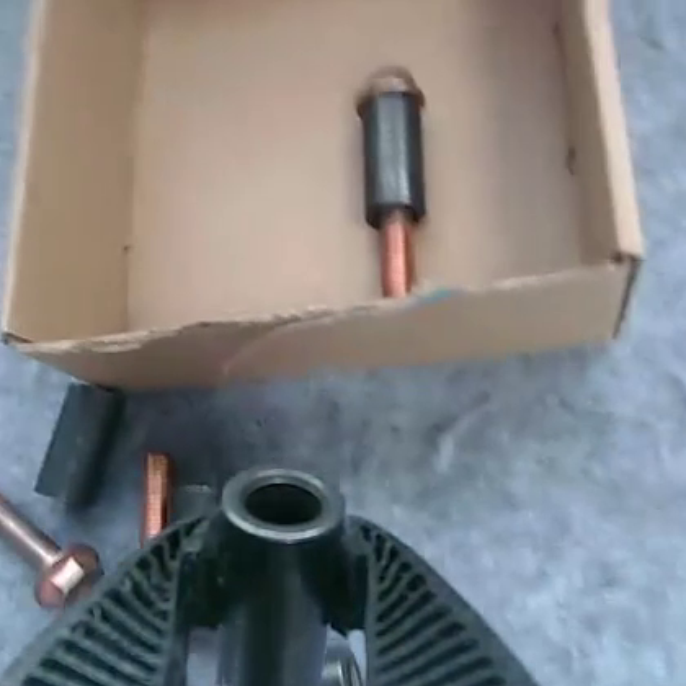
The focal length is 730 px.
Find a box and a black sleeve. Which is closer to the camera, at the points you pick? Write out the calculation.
Box: at (317, 337), depth ≈ 18.3 cm
Black sleeve: at (273, 588), depth ≈ 10.3 cm
Comparison: 10.3 < 18.3
Closer to the camera: black sleeve
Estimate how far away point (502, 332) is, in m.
0.183
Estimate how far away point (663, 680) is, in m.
0.169
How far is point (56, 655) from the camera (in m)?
0.085
